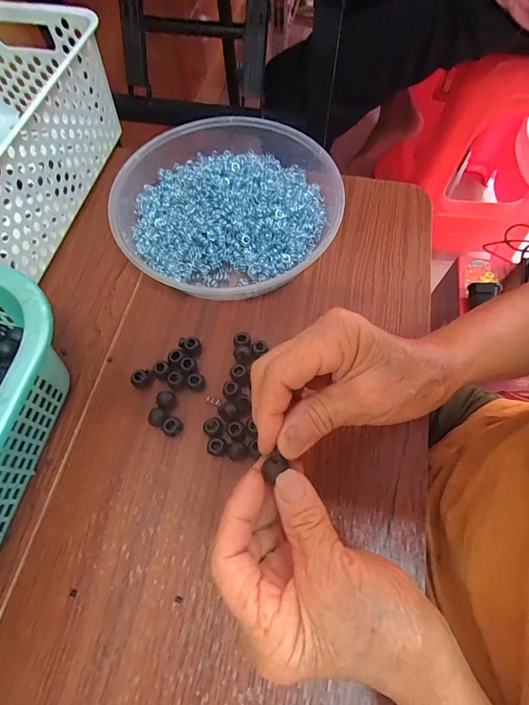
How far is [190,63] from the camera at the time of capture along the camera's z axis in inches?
49.44

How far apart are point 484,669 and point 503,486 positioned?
113 millimetres

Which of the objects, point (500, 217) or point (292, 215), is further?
point (500, 217)

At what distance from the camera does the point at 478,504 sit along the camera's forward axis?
26.6 centimetres

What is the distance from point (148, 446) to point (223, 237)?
20.7 cm

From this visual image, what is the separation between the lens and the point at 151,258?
0.351 m

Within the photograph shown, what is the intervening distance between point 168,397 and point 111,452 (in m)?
0.065

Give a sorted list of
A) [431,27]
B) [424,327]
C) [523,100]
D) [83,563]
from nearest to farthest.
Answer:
[83,563] < [424,327] < [431,27] < [523,100]

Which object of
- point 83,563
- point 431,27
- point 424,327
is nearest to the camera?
point 83,563

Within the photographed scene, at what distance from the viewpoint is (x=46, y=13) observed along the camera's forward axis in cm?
38.0

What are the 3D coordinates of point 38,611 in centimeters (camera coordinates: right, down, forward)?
(-15.7, 18.0, 24.8)

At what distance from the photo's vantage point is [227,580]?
0.161m

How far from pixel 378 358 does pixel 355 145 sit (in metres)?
1.059

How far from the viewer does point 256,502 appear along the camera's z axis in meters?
0.183

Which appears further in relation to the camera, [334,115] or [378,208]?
[334,115]

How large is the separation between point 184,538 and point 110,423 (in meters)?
0.112

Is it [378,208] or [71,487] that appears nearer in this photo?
[71,487]

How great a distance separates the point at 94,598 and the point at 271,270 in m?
0.298

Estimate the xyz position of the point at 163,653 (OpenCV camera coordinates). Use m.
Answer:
(-0.067, 0.202, 0.238)

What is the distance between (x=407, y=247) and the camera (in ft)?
1.219

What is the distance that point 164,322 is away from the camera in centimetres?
34.1

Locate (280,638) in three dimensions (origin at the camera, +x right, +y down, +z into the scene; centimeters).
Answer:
(0.7, 12.1, 15.0)

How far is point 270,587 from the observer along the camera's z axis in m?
0.161
